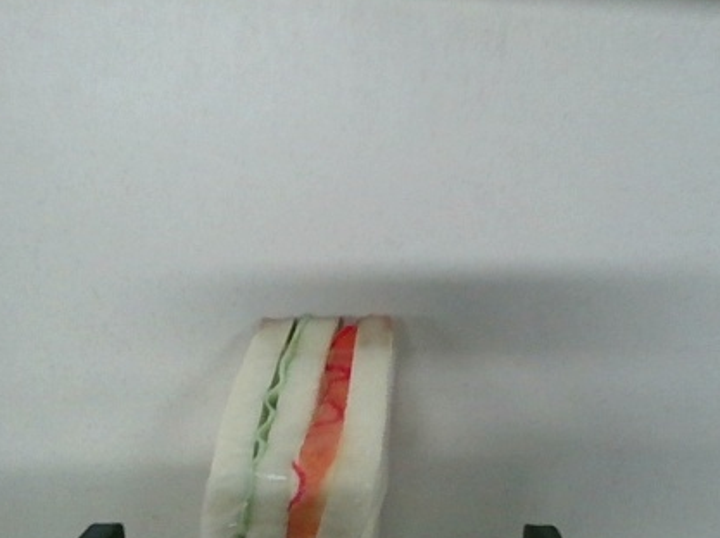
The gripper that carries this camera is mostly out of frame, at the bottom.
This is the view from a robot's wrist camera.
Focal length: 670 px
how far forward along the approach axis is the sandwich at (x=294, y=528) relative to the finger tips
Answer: ~8 millimeters
